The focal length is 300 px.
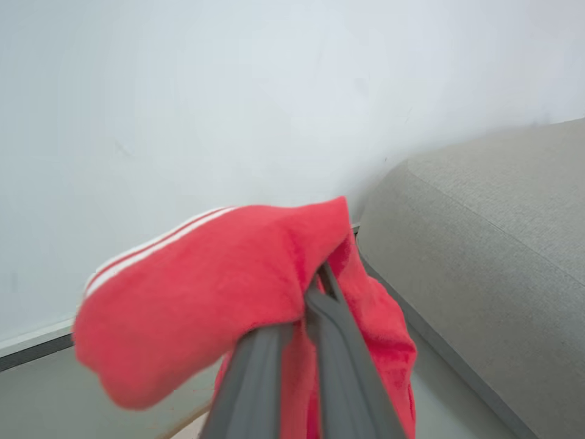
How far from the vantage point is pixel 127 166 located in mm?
441

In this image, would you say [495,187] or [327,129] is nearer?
[495,187]

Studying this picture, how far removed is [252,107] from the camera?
494mm

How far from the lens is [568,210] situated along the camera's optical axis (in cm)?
43.7

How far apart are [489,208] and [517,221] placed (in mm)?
42

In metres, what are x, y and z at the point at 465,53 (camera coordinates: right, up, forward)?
(0.394, 0.377, 0.675)

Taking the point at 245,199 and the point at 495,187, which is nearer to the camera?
the point at 495,187

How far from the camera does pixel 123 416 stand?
18.07 inches

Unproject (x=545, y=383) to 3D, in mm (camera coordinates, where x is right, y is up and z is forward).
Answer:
(354, -229, 388)

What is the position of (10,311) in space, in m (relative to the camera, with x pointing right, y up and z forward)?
(-0.472, -0.154, 0.465)

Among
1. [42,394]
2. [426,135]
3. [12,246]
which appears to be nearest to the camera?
[12,246]

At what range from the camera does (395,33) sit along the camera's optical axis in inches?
21.75

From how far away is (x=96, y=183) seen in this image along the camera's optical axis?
1.418ft

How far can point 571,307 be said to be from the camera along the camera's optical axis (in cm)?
36.2

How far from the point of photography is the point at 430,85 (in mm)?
677

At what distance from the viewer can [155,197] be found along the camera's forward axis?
0.492 meters

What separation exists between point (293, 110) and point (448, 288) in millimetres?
410

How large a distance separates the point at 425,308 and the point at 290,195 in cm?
35.1

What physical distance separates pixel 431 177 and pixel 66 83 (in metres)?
0.563

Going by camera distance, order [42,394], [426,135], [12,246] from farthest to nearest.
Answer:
[426,135] → [42,394] → [12,246]

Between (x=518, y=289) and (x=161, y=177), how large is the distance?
0.561 meters

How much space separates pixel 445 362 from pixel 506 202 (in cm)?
35.7

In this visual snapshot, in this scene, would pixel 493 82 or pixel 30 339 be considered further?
pixel 493 82
